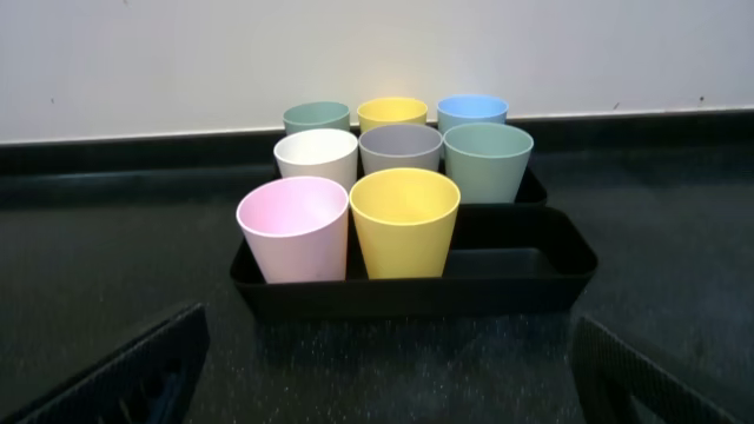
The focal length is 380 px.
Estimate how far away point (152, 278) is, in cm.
34.1
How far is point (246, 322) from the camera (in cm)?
29.1
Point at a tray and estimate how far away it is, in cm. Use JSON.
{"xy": [522, 259], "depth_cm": 32.9}
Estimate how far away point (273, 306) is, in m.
0.276
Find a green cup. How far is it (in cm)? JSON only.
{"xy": [308, 112], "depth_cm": 45.0}
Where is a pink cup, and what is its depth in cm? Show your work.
Location: (291, 213)
Opposite edges: (292, 178), (292, 282)
Apparent size = 282 - 178 = 104 px
Actual size ~ 7.8 cm
Distance = focal length * actual size / apparent size = 380 * 7.8 / 104 = 28.5 cm
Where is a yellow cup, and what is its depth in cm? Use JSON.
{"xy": [404, 198], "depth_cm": 29.5}
